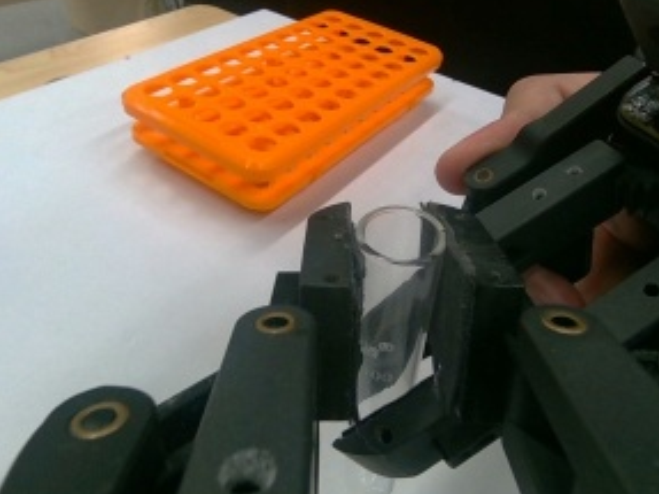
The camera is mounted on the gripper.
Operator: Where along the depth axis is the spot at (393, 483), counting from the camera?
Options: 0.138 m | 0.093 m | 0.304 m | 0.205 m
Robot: 0.205 m
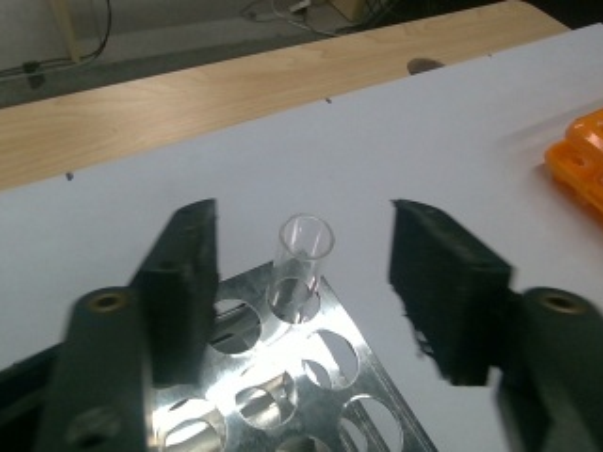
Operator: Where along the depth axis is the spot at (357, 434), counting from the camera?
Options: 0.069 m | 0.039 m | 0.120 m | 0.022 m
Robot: 0.120 m
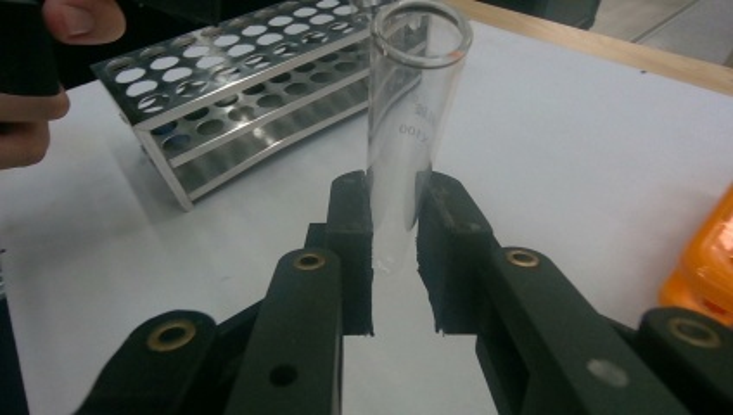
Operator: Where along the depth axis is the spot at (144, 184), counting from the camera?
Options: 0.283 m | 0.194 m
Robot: 0.283 m
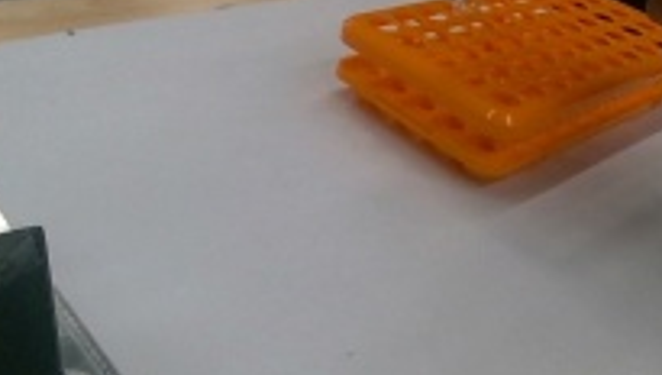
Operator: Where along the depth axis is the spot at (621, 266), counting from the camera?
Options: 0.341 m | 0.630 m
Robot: 0.341 m
